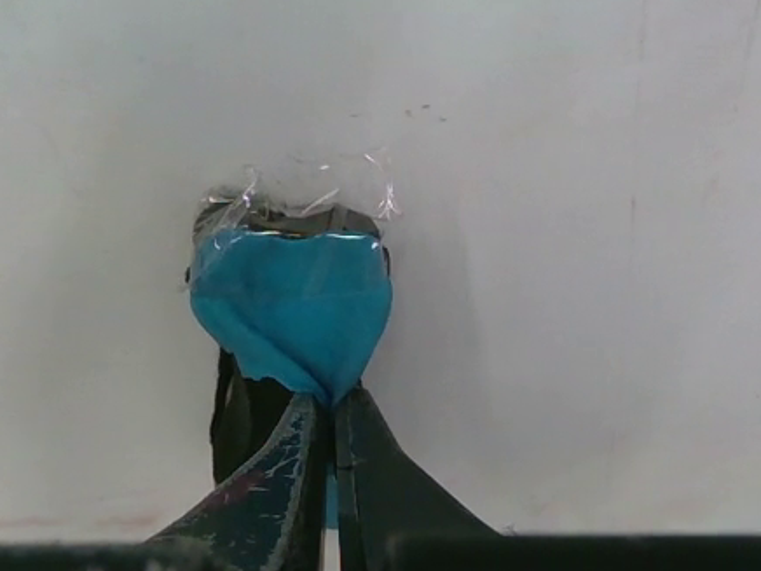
Input: Is the blue cloth seen at [290, 295]'s width under 20mm?
Output: No
